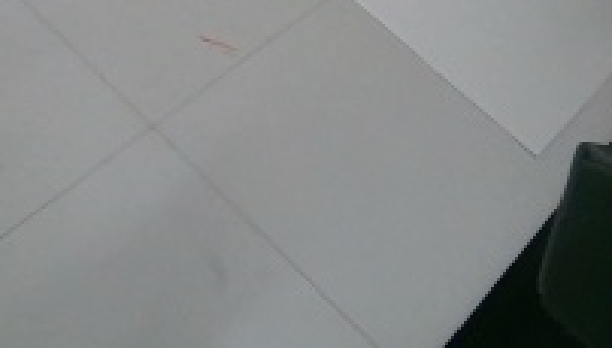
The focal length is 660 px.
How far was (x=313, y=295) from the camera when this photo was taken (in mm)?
192

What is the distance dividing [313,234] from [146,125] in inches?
2.41

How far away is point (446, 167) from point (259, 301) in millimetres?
84

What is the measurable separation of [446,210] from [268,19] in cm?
9.0

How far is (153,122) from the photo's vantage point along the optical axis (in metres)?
0.202

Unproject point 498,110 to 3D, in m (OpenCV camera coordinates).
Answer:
(0.066, -0.022, 0.252)

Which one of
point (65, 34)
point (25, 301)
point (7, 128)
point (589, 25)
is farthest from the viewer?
point (589, 25)

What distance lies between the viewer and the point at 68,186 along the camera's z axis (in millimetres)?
182

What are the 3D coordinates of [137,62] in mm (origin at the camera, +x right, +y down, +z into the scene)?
(-55, -37, 211)

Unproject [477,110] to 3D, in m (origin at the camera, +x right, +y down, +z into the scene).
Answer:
(0.058, -0.022, 0.249)

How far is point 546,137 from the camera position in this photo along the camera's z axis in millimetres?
254

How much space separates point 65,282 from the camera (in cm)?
16.8

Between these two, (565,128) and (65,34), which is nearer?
(65,34)

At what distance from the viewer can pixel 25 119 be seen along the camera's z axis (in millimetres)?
187

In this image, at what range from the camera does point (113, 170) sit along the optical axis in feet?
0.621

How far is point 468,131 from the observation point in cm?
24.3

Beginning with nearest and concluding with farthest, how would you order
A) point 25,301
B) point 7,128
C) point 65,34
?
1. point 25,301
2. point 7,128
3. point 65,34

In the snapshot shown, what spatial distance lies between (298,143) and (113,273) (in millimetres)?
75

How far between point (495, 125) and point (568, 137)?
0.029 m

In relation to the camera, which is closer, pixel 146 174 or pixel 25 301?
pixel 25 301

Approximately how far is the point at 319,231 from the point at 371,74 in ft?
0.220

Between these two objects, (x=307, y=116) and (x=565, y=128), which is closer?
(x=307, y=116)

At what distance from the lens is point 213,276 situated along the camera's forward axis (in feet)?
0.603
